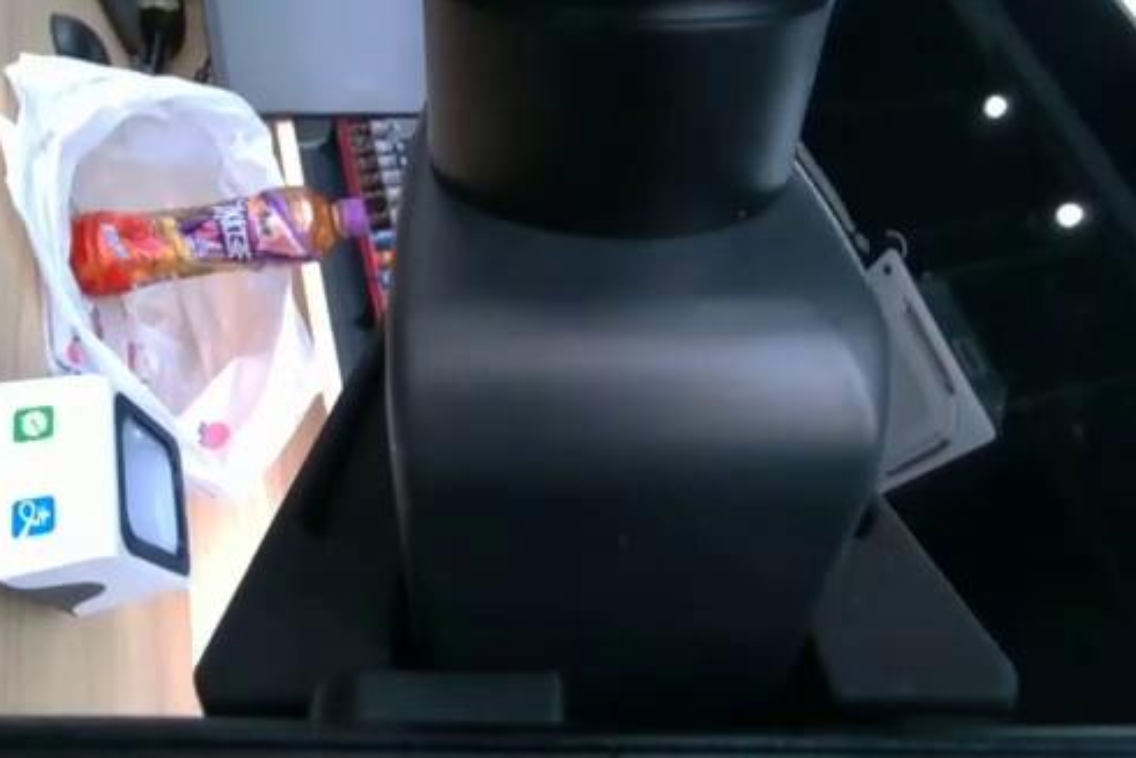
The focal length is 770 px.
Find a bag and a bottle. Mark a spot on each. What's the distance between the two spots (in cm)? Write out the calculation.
Bag: at (221, 344), depth ≈ 72.1 cm
Bottle: at (279, 226), depth ≈ 59.4 cm
Gap across the image ≈ 13.1 cm
Depth gap = 72.1 - 59.4 = 12.7 cm
Straight-line distance = √(gap across the image² + depth gap²) = √(13.1² + 12.7²) = 18.2 cm
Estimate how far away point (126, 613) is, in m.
0.50
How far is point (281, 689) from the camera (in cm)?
6.7
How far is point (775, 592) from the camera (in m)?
0.07
